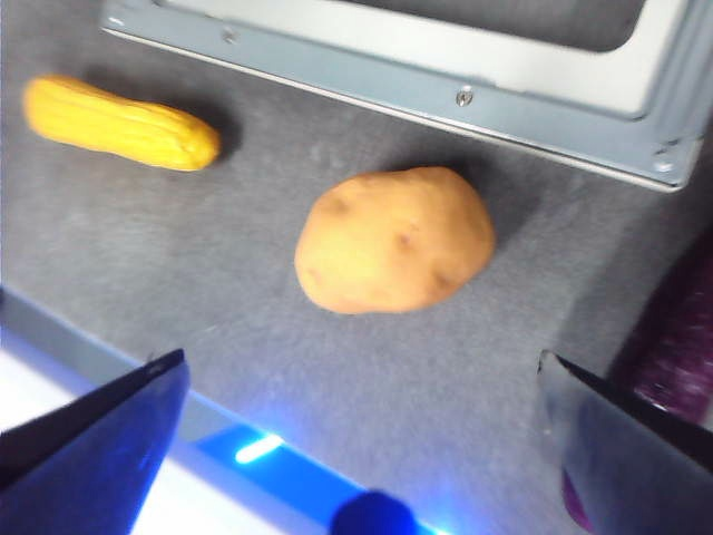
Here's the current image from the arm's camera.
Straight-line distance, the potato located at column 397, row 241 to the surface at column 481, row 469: 0.128 m.
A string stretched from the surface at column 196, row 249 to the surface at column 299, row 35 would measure 0.139 m.
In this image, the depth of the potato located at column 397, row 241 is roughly 0.199 m.
